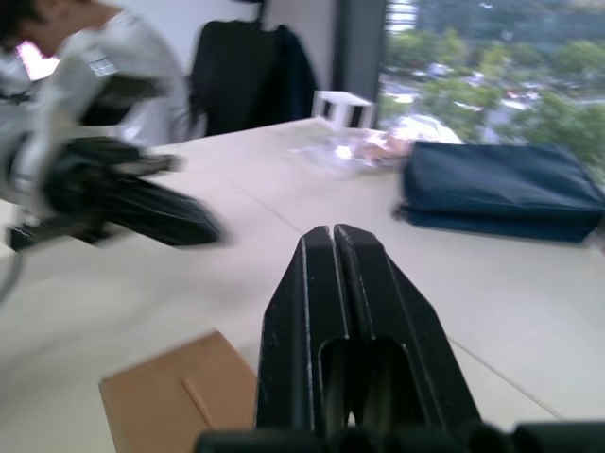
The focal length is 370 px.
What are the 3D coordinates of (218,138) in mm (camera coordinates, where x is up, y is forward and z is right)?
(154, 660, -150)

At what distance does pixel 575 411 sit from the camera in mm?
236

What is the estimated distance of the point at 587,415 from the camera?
9.31 inches

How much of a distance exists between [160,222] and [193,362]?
78 millimetres

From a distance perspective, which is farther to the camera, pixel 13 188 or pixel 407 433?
pixel 13 188

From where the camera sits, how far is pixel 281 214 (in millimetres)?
442

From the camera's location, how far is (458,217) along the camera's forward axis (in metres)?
0.43

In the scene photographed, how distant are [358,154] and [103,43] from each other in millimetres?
426

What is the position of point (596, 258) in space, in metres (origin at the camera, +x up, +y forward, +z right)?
(-0.037, 0.394, 0.317)

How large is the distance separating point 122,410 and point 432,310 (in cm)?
16.5

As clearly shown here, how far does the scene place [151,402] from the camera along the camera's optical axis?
0.560 ft

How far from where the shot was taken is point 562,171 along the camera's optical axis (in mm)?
464

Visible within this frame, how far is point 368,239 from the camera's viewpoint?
8.2 cm

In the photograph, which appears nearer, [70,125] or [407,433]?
[407,433]

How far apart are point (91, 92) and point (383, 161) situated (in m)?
0.45

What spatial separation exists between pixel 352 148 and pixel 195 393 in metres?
0.47

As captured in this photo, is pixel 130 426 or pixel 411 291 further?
pixel 130 426

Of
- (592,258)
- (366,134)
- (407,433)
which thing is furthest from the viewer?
(366,134)

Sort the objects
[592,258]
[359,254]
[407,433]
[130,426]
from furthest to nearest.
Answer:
[592,258] > [130,426] > [359,254] > [407,433]

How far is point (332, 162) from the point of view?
0.57 metres

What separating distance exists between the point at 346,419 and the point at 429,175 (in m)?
0.43

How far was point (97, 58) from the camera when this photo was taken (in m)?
0.19

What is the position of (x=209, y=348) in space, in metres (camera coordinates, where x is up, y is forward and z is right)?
(-0.066, 0.196, -0.050)
